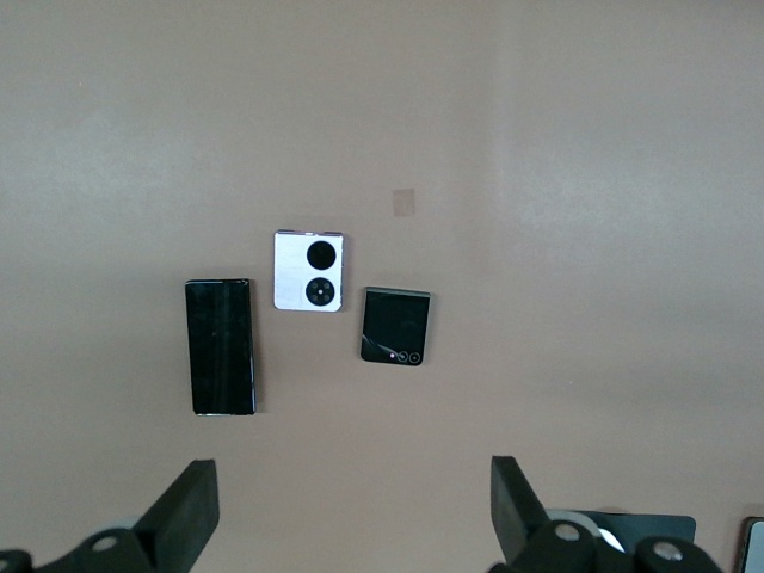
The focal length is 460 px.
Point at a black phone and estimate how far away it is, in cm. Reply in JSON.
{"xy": [219, 309], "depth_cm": 51.8}
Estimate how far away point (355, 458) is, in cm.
54.7
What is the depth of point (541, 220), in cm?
51.2
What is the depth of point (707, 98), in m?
0.495
